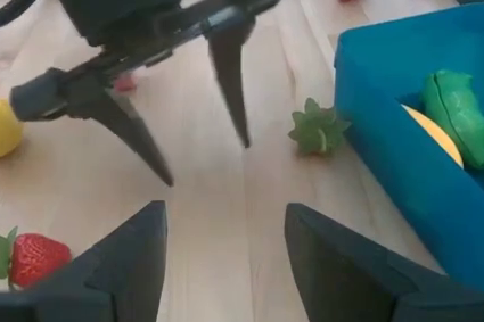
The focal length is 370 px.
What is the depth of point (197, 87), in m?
0.340
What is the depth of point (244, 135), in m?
0.259
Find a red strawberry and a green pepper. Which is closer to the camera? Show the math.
Red strawberry: at (29, 255), depth: about 21.4 cm
Green pepper: at (449, 98), depth: about 25.8 cm
Depths: 21.4 < 25.8
Answer: red strawberry
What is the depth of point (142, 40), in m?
0.219
